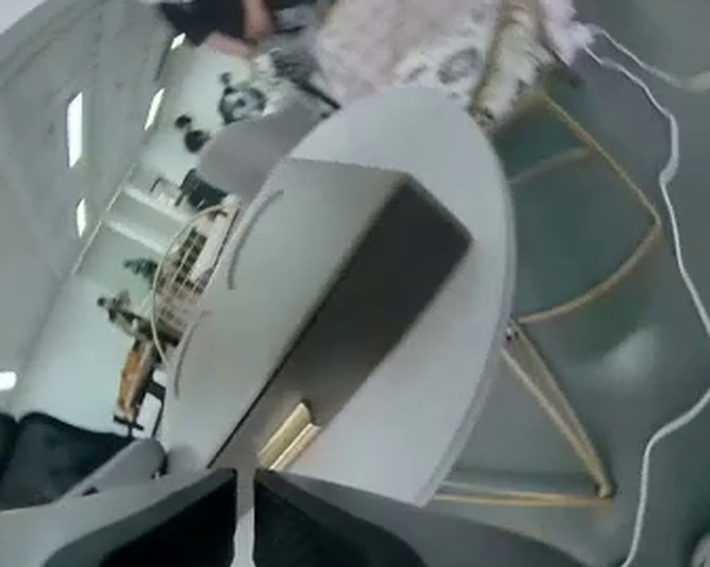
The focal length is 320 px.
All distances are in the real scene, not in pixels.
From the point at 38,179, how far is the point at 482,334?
455.7cm

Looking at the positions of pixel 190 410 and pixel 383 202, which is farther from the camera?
pixel 190 410

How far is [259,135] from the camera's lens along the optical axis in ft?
3.014

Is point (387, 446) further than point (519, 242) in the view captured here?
No

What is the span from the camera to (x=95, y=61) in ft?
8.344

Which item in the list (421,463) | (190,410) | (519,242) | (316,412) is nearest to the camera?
(421,463)

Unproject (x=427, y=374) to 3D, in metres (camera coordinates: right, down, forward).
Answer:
(0.030, 0.036, 0.131)

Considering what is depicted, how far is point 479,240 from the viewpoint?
14.0 cm

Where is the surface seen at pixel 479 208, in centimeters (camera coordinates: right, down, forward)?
(5.6, -3.3, 14.7)

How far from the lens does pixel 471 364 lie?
12.1 centimetres

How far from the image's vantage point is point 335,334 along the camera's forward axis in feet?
0.420

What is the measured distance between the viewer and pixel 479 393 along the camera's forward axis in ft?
0.387

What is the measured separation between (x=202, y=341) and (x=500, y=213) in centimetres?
20.6

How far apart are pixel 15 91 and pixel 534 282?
3593mm

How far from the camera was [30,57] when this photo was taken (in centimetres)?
143.6

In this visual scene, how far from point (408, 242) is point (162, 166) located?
5914 millimetres

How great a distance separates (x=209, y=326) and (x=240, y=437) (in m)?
0.117

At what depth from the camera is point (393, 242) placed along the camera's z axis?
0.404ft

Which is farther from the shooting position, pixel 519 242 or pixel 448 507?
pixel 519 242

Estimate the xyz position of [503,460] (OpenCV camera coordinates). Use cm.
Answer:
(34.2, 36.6, 64.4)

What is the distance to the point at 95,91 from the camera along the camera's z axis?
2.888m

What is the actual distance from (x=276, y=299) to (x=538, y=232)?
894mm

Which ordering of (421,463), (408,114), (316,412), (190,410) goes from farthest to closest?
(408,114) > (190,410) > (316,412) > (421,463)
